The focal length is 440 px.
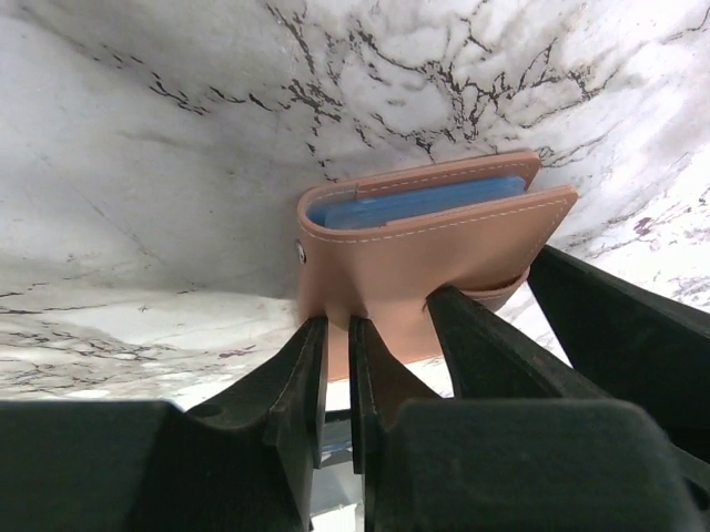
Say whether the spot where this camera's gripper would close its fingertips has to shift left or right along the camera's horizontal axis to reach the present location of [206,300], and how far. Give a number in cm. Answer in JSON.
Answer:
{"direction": "left", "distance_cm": 4.1}

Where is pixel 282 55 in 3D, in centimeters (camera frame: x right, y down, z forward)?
(-1.4, -4.0, 8.0)

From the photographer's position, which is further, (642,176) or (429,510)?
(642,176)

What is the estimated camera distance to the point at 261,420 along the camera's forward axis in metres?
0.061

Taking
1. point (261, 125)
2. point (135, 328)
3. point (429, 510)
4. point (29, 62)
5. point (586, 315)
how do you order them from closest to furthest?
1. point (429, 510)
2. point (29, 62)
3. point (261, 125)
4. point (135, 328)
5. point (586, 315)

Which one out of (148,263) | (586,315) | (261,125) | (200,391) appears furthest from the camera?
(200,391)

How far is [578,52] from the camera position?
10.5cm

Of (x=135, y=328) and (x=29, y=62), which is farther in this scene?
(x=135, y=328)

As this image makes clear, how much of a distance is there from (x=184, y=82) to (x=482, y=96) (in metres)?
0.068

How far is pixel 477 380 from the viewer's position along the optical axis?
5.29 inches

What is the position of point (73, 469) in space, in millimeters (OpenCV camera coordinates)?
(-20, 14, 31)

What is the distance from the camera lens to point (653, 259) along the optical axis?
0.270 m

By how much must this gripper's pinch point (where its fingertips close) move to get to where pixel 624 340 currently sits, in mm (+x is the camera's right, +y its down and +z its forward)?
(102, 6, 5)

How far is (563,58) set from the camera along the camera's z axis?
4.12 inches

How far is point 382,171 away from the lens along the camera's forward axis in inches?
4.54

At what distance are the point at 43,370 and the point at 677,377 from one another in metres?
0.206

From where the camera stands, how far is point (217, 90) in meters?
0.081

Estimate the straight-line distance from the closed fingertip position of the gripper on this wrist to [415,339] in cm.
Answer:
4.0

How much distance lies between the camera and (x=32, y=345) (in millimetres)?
123

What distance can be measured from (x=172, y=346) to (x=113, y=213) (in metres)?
0.069

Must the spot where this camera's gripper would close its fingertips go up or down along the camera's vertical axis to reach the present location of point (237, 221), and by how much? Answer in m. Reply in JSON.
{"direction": "up", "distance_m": 0.032}

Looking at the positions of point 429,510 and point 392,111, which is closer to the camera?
point 429,510

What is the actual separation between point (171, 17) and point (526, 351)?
0.111 m

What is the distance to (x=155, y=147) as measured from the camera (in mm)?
86

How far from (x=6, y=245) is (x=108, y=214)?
0.022 meters

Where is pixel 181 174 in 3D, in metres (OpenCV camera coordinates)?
(-0.038, -0.021, 0.093)

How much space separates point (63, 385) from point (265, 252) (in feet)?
0.290
